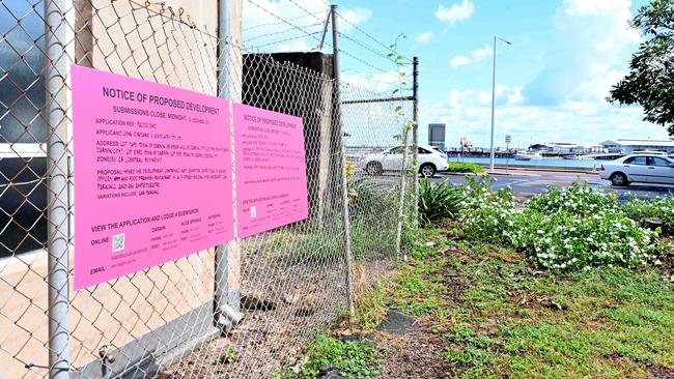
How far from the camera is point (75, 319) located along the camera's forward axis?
9.62 feet

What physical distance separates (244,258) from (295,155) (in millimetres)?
1933

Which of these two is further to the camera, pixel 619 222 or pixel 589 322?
pixel 619 222

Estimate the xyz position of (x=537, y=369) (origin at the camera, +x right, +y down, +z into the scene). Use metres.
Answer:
(1.46, 1.31, 3.76)

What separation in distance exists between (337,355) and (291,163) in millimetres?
1453

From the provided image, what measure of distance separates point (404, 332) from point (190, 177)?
9.03 ft

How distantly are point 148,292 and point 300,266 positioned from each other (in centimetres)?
238

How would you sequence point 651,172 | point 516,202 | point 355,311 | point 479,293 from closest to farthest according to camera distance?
point 355,311
point 479,293
point 516,202
point 651,172

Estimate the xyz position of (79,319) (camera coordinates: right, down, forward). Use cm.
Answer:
(-144, 73, 288)

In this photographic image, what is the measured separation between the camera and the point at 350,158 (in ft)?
18.1

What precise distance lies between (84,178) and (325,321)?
2.97 metres

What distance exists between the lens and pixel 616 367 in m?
3.85

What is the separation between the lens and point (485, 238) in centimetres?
791

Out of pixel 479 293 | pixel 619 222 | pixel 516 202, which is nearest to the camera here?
pixel 479 293

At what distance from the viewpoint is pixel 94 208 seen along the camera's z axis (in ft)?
5.86

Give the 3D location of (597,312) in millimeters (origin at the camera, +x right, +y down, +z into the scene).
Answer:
(2568, 1210, 5090)

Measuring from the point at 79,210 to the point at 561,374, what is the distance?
11.1 ft

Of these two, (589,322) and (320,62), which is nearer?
(589,322)

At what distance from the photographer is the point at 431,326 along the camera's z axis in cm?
460

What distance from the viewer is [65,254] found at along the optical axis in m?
1.71

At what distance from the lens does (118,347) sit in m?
3.30

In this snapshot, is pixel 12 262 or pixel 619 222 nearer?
pixel 12 262

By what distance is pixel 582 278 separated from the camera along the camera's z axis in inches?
246
